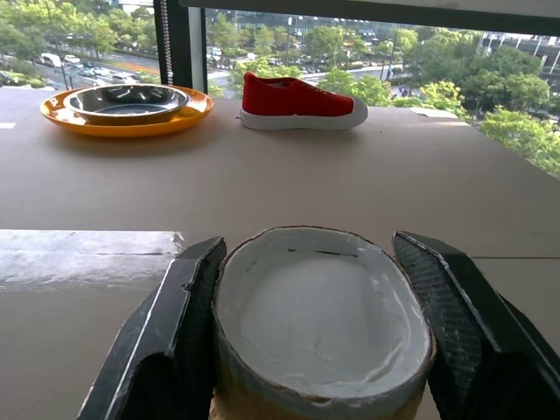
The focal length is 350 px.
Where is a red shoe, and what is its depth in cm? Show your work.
Location: (301, 103)
Edges: (243, 100), (367, 113)
Size in the image = √((367 − 243)² + (113 − 100)²) = 125 px
Actual size ≈ 16.9 cm
Depth = focal length × actual size ÷ size in the image = 350 × 16.9 ÷ 125 = 47.3 cm
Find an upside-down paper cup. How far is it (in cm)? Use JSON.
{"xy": [319, 319], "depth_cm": 7.7}
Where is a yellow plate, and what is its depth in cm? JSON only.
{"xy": [128, 129], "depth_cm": 37.7}
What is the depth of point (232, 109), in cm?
50.2
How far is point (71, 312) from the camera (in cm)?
17.5
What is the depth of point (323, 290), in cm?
8.3
